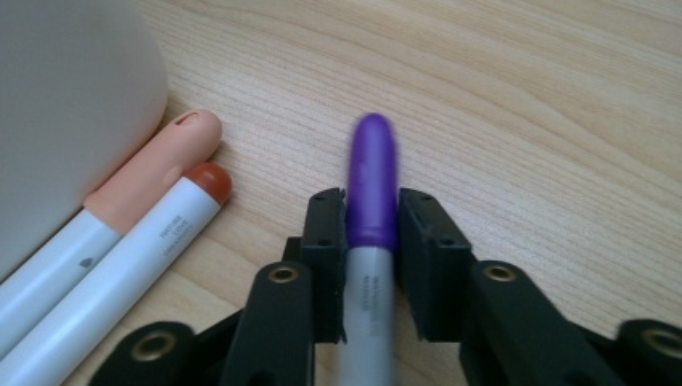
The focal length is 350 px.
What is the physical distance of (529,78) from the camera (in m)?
0.140

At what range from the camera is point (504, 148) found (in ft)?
0.417

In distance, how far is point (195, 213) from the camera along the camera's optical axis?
103 mm

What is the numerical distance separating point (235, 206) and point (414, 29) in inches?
4.18

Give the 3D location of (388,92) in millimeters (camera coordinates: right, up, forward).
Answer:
(19, 39, 138)

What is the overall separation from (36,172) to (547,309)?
117 mm

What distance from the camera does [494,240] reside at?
0.372 ft

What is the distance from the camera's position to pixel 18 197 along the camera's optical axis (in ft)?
0.283

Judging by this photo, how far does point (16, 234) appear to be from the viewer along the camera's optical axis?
9.1 cm

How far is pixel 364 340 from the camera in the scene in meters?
0.075

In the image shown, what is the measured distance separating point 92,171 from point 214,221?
37mm

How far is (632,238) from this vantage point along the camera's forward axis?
113mm

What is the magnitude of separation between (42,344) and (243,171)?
71 millimetres

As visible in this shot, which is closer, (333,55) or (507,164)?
(507,164)

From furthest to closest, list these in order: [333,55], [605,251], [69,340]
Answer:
[333,55]
[605,251]
[69,340]

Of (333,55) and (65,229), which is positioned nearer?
(65,229)

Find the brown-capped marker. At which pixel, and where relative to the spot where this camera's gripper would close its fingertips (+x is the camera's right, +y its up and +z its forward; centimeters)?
(135, 266), offset (-6.6, -1.4, -1.6)

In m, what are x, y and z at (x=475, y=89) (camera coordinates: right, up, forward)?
(0.053, 0.041, 0.138)
